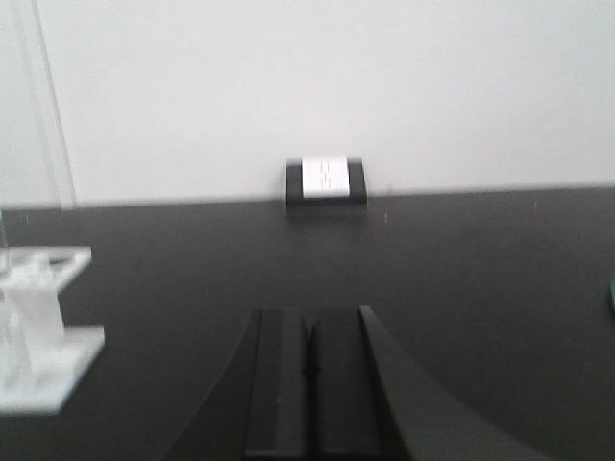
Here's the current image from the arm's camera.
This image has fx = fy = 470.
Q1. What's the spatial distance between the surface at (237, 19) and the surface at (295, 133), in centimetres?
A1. 21.9 centimetres or so.

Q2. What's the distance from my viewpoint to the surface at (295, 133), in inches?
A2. The camera is 35.2 inches from the surface at (295, 133).

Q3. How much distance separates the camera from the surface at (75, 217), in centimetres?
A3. Somewhere near 83.1 centimetres.

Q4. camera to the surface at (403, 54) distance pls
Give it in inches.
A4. 33.5 inches.

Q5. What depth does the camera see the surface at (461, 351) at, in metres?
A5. I'd say 0.436 metres.

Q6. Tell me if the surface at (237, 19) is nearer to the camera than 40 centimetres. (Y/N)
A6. N

